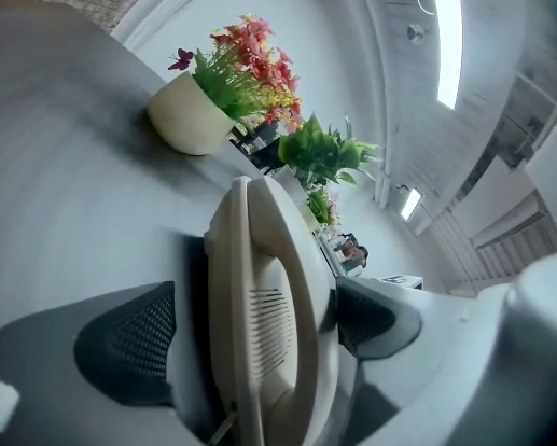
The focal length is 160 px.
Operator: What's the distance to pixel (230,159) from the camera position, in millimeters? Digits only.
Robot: 357
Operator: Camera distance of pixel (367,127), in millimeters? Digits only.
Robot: 2743
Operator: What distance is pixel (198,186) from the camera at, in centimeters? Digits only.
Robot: 19.1
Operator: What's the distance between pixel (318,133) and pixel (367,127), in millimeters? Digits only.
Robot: 3419
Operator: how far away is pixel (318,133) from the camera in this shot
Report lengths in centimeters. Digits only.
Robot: 30.6
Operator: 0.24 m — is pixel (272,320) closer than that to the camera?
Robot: yep
